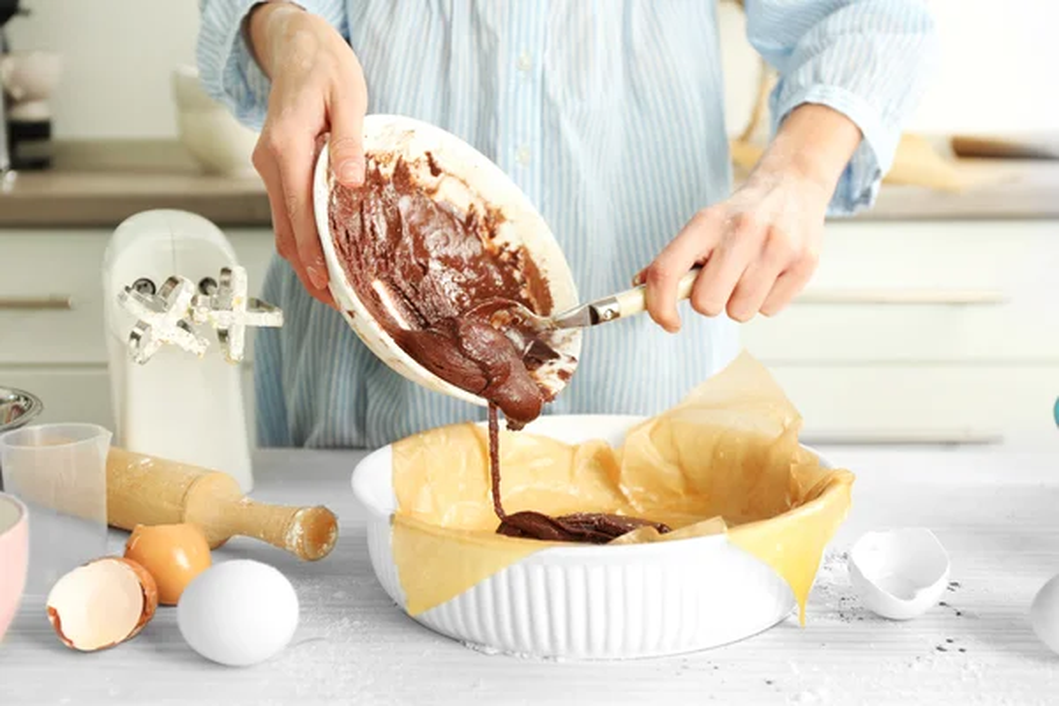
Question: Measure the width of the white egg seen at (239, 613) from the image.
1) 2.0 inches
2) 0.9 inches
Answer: 1)

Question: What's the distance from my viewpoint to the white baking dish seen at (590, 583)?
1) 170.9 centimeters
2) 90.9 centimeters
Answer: 2)

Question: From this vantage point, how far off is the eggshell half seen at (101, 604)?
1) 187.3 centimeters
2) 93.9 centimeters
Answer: 2)

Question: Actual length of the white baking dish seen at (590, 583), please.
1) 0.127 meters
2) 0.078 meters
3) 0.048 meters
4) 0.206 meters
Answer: 4)

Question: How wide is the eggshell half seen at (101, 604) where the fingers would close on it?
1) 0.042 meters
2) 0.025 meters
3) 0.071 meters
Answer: 1)

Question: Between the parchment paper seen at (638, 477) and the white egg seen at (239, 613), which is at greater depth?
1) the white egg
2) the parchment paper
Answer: 2)

